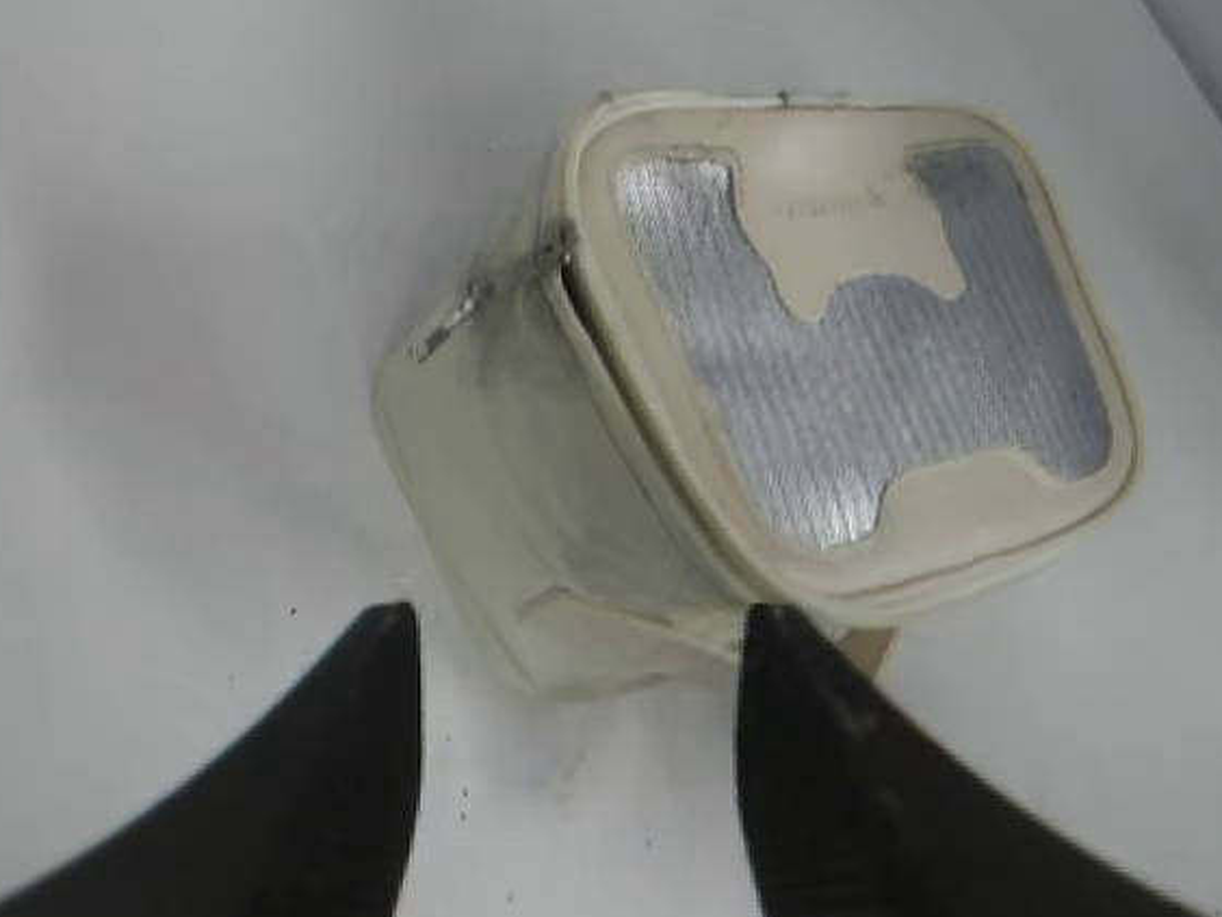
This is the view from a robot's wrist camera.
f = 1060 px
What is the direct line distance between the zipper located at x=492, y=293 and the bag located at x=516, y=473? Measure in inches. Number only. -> 2.0
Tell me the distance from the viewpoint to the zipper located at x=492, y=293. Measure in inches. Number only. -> 10.9
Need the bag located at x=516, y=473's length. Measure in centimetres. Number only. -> 23.4
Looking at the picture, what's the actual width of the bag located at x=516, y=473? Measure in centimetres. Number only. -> 14.7
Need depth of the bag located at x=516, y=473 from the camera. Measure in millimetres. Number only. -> 293
